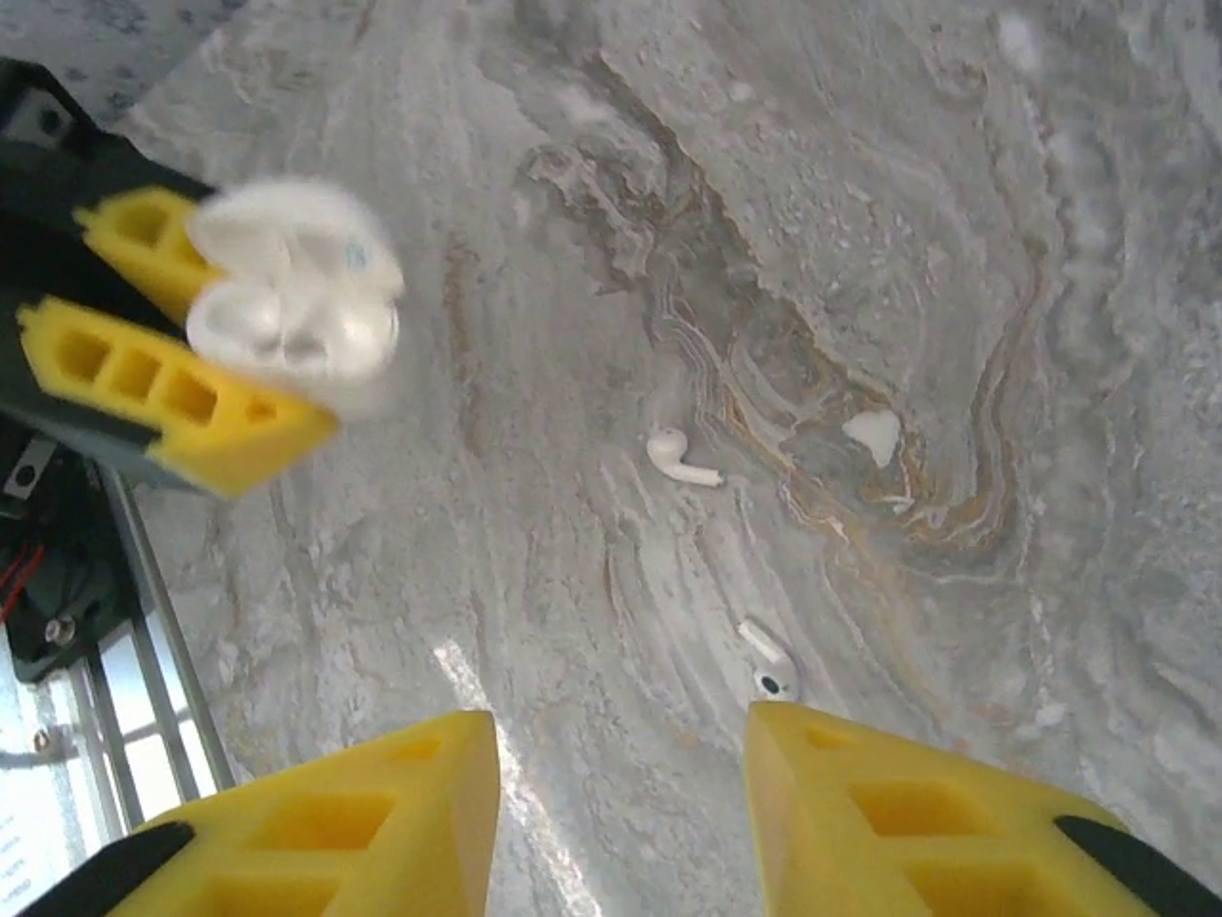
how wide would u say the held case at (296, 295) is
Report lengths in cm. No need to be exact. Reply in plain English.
It measures about 4 centimeters.
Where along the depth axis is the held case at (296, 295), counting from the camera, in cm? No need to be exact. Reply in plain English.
Roughly 16 centimeters.
